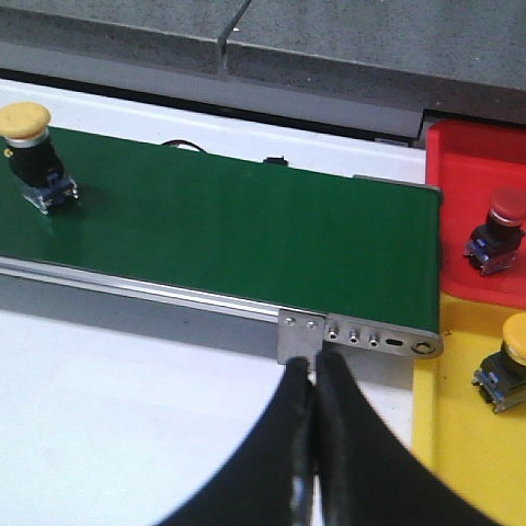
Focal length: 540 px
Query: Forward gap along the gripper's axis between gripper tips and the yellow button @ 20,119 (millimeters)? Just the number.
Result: 278
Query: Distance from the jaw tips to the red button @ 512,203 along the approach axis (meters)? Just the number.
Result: 0.332
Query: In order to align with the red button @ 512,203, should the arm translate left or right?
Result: right
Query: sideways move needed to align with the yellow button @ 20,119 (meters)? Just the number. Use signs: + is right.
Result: -0.202
